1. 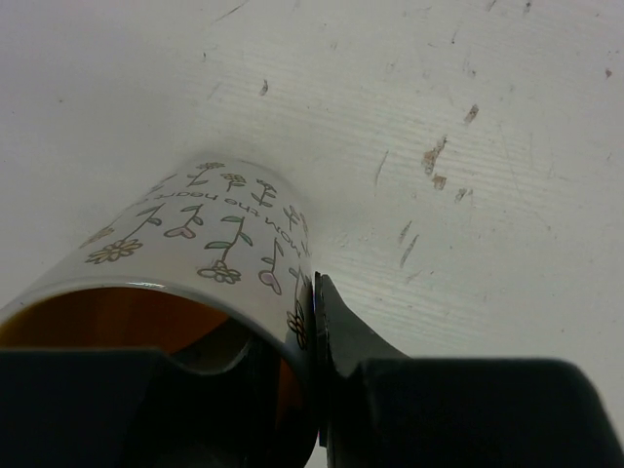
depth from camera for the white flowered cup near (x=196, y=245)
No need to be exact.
The camera is separated from the white flowered cup near (x=196, y=245) by 10 centimetres.
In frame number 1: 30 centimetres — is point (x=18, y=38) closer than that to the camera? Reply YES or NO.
YES
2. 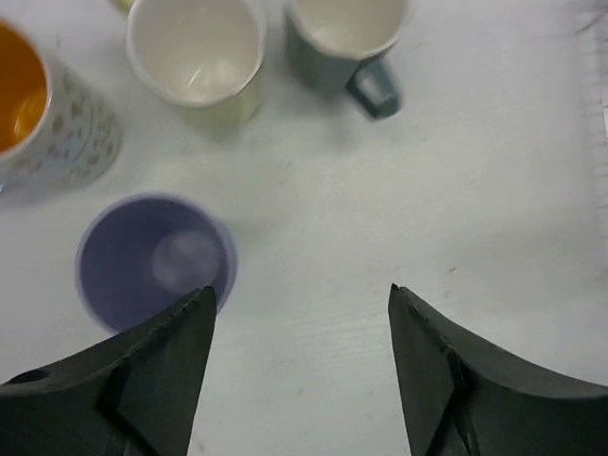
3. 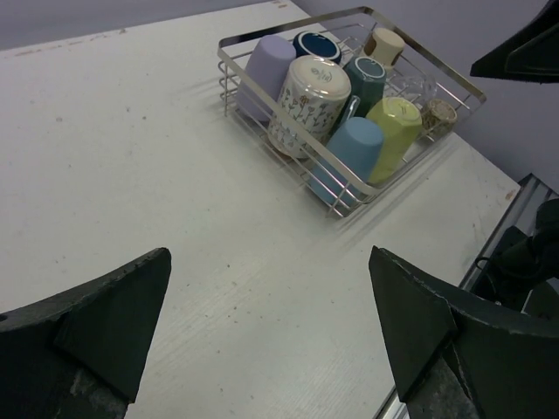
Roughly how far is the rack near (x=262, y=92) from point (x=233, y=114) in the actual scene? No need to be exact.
The segment joining the rack near (x=262, y=92) and point (x=233, y=114) has a length of 12 centimetres.
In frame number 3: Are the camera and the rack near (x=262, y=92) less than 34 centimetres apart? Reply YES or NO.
NO
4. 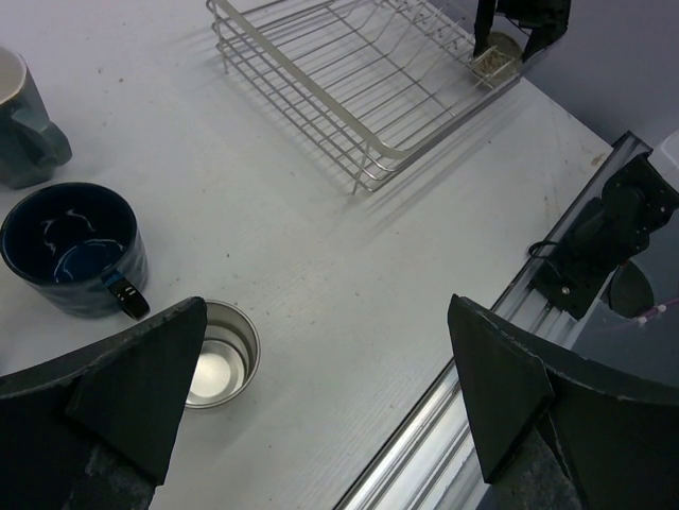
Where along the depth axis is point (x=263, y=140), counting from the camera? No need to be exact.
In camera coordinates, point (x=263, y=140) has a depth of 49 centimetres.
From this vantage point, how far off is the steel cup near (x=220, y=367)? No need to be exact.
From the viewpoint of this photo, the steel cup near (x=220, y=367) is 37 centimetres away.
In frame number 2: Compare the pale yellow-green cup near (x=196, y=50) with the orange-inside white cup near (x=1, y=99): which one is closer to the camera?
Between the pale yellow-green cup near (x=196, y=50) and the orange-inside white cup near (x=1, y=99), the lens is nearest to the pale yellow-green cup.
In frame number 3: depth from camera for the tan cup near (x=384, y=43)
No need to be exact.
In camera coordinates, the tan cup near (x=384, y=43) has a depth of 63 centimetres.
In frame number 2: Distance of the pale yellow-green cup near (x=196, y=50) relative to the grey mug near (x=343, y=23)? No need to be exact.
The 3D distance between the grey mug near (x=343, y=23) and the pale yellow-green cup near (x=196, y=50) comes to 9 centimetres.
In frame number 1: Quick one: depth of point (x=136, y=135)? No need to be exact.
The scene depth at point (x=136, y=135) is 20 centimetres.
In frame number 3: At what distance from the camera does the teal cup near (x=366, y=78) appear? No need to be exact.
The z-distance from the camera to the teal cup near (x=366, y=78) is 48 centimetres.
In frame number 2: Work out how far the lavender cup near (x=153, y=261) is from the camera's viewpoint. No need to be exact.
The distance from the camera to the lavender cup near (x=153, y=261) comes out to 35 centimetres.
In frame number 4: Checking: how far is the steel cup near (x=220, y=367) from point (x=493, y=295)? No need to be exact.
The 3D distance between the steel cup near (x=220, y=367) and point (x=493, y=295) comes to 31 centimetres.
